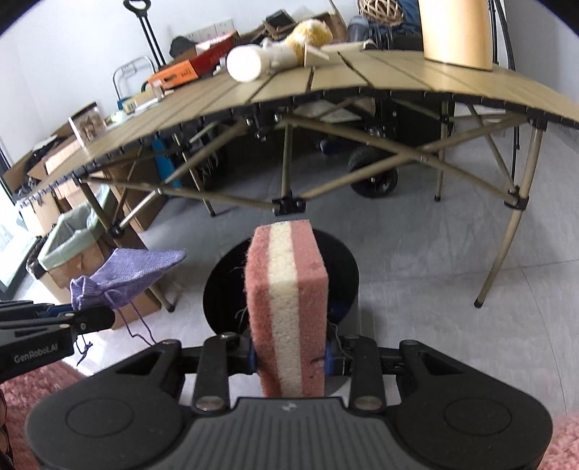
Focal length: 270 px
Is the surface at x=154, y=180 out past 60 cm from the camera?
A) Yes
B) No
A) Yes
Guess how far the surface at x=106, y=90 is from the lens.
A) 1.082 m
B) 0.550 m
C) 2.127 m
A) 1.082 m
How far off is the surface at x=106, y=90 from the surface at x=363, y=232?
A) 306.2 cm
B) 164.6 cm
B) 164.6 cm
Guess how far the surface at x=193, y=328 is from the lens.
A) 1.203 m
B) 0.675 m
B) 0.675 m
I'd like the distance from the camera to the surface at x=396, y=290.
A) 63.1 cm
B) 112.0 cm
A) 63.1 cm
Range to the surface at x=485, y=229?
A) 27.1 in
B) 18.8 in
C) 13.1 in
A) 27.1 in
